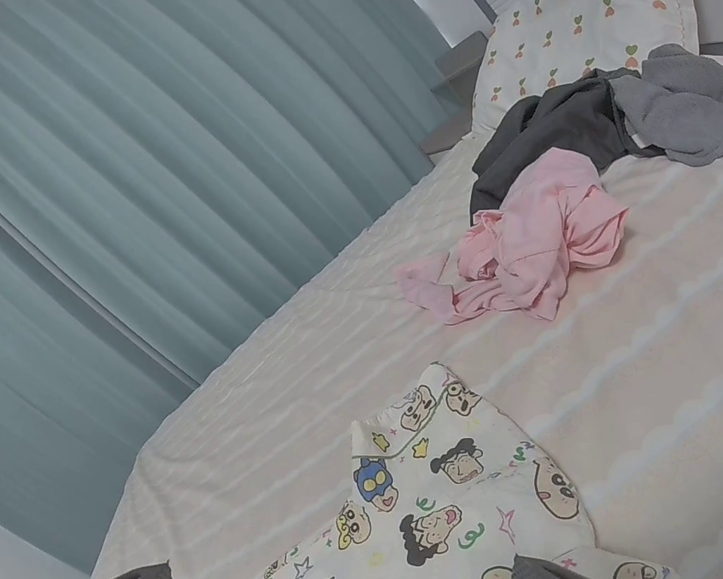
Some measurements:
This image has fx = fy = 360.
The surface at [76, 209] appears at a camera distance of 114.4 centimetres.
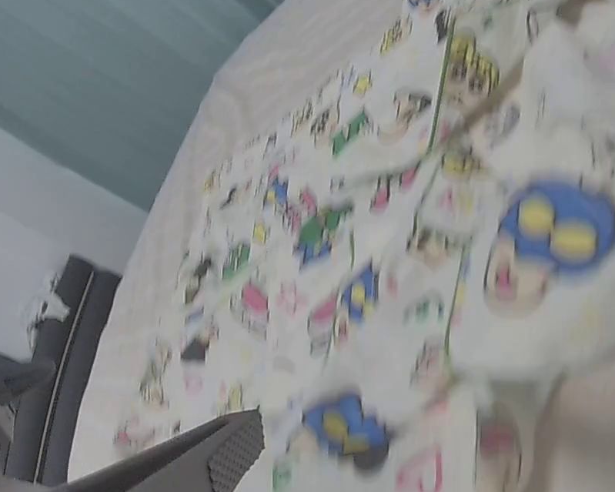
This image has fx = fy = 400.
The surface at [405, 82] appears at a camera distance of 31.3 centimetres.
